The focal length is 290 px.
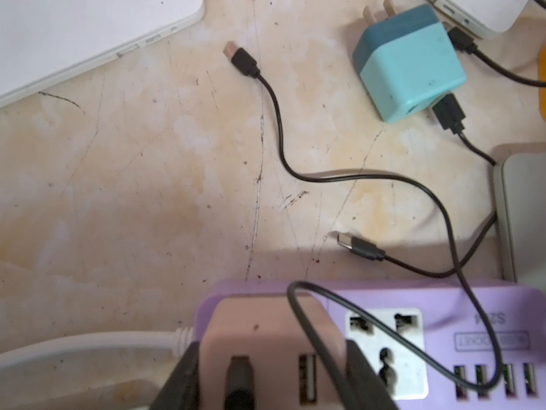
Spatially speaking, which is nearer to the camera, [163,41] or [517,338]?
[517,338]

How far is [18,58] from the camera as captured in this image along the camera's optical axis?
0.467 feet

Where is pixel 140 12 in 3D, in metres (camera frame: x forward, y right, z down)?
(0.149, -0.070, -0.095)

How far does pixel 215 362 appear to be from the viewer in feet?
0.26

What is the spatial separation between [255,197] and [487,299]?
11.6 cm

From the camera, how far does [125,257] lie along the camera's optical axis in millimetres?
151

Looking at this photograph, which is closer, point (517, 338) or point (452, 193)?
point (517, 338)

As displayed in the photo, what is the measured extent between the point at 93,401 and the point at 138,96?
147 mm

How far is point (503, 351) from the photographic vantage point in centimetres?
13.1

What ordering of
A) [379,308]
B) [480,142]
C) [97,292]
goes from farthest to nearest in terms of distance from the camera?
[480,142], [97,292], [379,308]

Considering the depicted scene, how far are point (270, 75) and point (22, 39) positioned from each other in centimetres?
12.8

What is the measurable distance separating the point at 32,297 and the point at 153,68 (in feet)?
0.42

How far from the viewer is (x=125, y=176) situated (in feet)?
0.51

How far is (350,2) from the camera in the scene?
0.565ft

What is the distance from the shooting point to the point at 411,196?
16.5 centimetres

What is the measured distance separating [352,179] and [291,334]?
103mm

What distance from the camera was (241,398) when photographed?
69 mm

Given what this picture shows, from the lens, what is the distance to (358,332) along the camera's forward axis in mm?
126

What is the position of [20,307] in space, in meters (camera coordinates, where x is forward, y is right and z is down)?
(0.145, -0.126, 0.048)

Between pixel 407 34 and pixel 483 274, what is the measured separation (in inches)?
5.02

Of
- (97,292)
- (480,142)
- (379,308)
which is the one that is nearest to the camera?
(379,308)

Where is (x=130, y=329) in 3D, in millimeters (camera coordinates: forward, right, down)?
(148, -72, 59)
